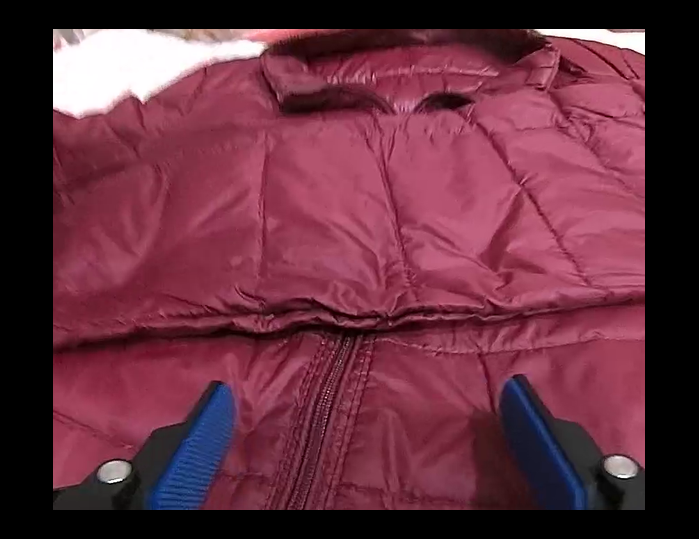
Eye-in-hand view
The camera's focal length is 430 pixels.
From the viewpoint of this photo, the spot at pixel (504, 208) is 18.6 centimeters away.
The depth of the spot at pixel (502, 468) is 10.8 centimeters.
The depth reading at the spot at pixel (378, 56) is 34.0 centimeters.
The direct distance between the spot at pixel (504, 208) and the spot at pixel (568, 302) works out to 6.1 centimeters.
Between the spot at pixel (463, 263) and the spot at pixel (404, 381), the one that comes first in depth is the spot at pixel (404, 381).
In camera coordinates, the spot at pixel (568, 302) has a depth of 14.1 centimeters.
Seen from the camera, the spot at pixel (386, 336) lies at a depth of 15.2 centimeters.
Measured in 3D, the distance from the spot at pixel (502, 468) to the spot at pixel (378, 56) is 33.7 centimeters.
